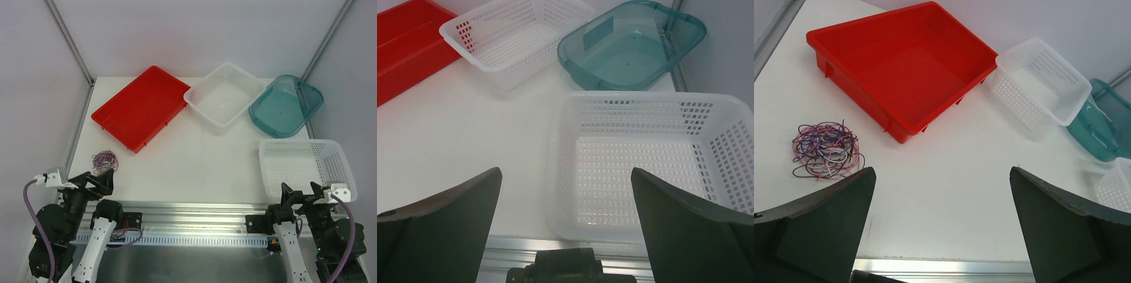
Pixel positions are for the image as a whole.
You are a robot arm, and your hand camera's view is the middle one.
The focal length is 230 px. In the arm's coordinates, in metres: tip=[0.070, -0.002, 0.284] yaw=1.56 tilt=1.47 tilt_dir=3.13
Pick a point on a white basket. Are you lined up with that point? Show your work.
White basket: at (571, 121)
Where the gripper would land, going straight down: (571, 230)
Gap right in the picture ≈ 0.001 m
Gap up in the picture ≈ 0.221 m
Picture right, in the arm's axes = (cos(yaw), sin(yaw)) = (cos(1.56), sin(1.56)) = (0.011, 1.000)
Picture up, in the arm's axes = (-sin(yaw), cos(yaw)) = (-1.000, 0.011)
Move = gap right × picture right + gap up × picture up = 0.001 × (0.011, 1.000) + 0.221 × (-1.000, 0.011) = (-0.221, 0.003) m
Target = tip + move = (0.070, -0.002) + (-0.221, 0.003) = (-0.151, 0.001) m
Length of the move = √((-0.221)² + 0.003²) = 0.221 m
Lined up (within 0.02 m)? 0.221 ≥ 0.02, so no
